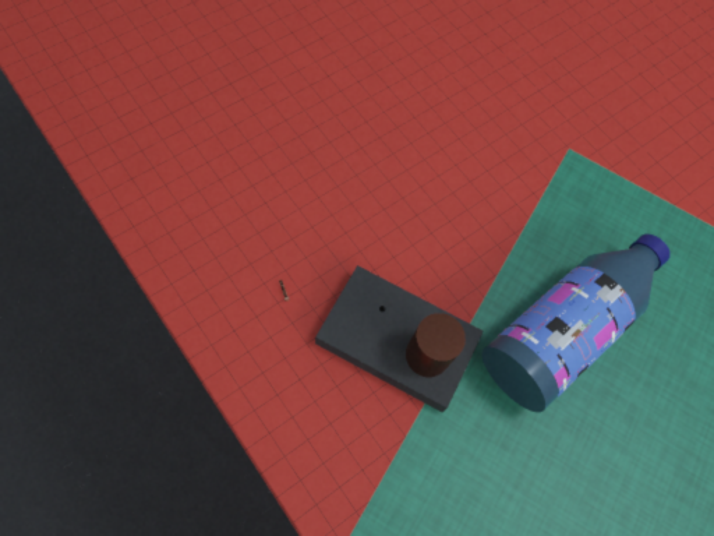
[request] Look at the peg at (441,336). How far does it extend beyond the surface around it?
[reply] 5.1 centimeters
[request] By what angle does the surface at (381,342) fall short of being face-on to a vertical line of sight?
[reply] 0 deg
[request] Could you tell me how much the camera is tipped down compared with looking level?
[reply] 67 deg
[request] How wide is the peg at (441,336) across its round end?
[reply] 3.6 centimeters
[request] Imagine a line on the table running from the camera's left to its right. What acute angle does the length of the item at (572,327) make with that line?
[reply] 41 deg
